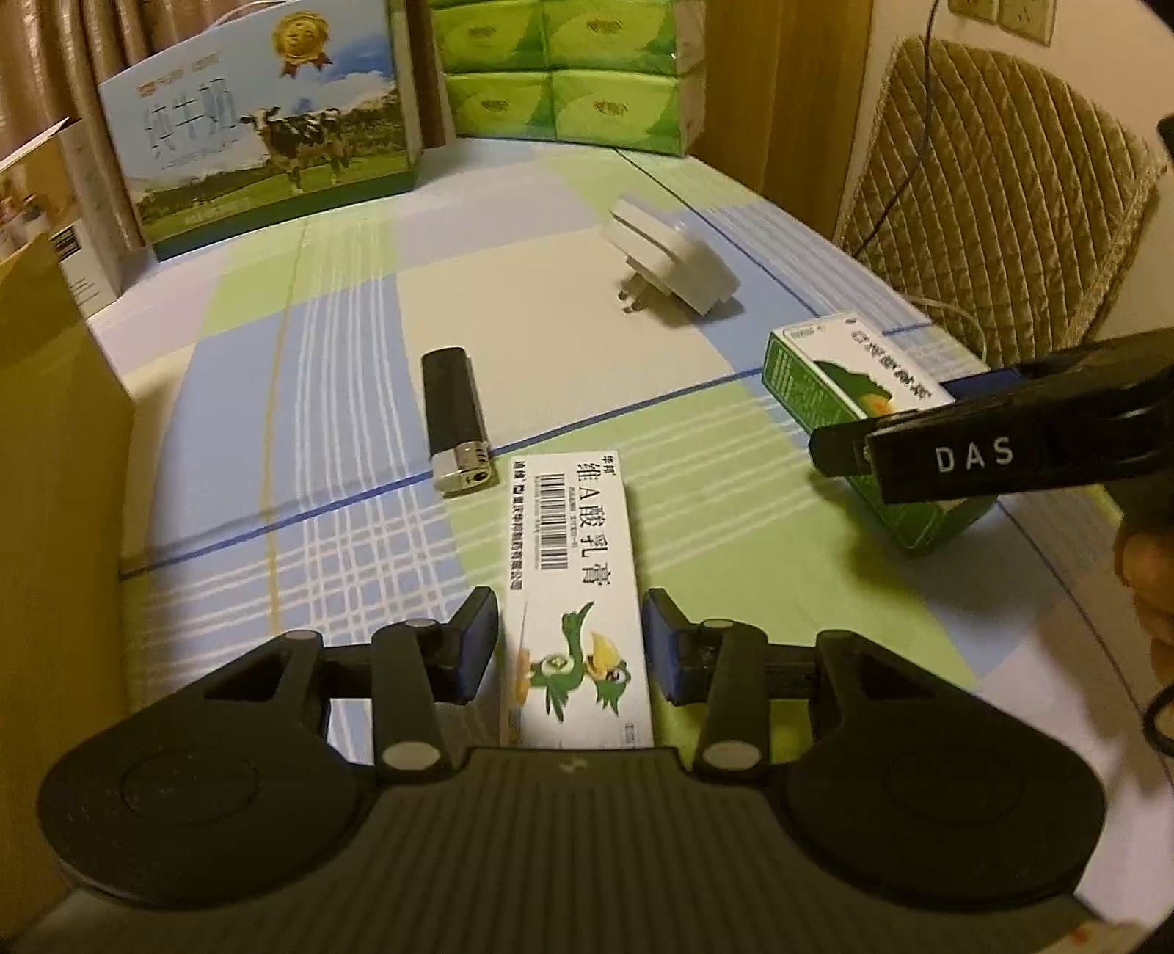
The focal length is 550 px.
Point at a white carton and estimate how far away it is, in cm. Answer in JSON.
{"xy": [572, 677], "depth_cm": 13.2}
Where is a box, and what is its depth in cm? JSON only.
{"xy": [279, 114], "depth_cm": 33.6}
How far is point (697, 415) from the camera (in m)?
0.24
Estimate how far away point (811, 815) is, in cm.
4.6
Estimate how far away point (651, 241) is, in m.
0.25
